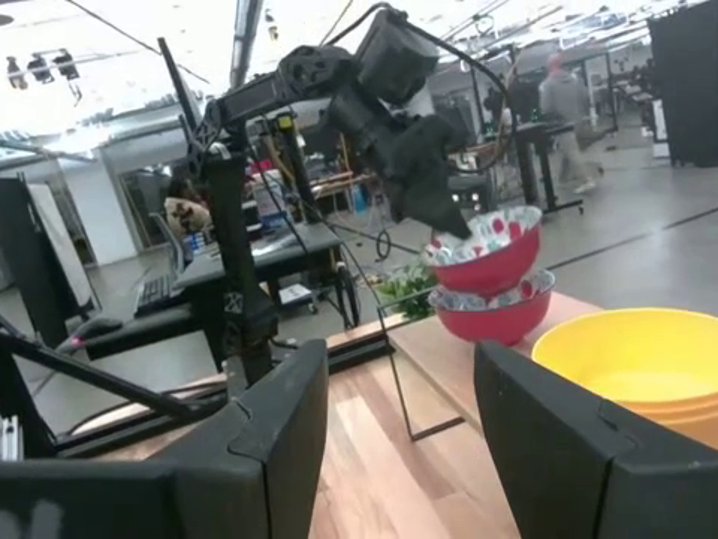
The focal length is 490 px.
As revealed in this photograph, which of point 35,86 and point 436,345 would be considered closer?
point 436,345

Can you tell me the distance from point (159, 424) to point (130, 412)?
10.2 cm

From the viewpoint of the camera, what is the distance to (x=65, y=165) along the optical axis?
15.305 ft

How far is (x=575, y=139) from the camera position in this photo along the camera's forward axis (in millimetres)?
5353

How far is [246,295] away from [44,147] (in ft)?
15.738

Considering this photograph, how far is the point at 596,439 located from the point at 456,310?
0.378 meters

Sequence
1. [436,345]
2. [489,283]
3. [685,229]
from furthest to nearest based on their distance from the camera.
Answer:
[685,229] > [436,345] > [489,283]

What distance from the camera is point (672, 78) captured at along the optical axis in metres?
5.152

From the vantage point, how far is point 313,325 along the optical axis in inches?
135.76

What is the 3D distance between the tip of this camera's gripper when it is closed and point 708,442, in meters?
0.222

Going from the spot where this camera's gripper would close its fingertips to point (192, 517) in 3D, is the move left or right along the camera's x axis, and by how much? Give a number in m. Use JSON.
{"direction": "left", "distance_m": 0.023}

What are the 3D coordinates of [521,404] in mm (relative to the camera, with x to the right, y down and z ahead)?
(27, 23, 81)

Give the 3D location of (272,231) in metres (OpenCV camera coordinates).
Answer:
(-0.290, -0.128, 1.633)

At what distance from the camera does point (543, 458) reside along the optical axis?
7.4 centimetres

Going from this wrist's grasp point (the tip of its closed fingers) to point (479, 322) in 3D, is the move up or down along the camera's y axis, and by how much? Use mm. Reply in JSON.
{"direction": "down", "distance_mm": 27}

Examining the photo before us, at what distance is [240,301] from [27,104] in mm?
4762

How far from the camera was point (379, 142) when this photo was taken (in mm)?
504

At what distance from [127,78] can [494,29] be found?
12.039 feet

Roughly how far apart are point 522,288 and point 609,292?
2979 mm

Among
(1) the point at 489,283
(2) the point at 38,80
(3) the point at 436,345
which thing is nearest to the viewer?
(1) the point at 489,283

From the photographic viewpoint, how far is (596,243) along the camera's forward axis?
12.868ft

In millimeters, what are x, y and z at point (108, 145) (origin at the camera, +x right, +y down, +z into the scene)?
(-2475, -1218, 4749)

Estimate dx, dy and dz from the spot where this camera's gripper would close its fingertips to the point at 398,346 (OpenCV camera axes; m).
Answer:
(0.034, 0.065, 0.421)

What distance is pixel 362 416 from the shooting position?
68.8cm

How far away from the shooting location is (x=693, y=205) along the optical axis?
4195 mm

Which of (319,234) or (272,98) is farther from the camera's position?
(319,234)
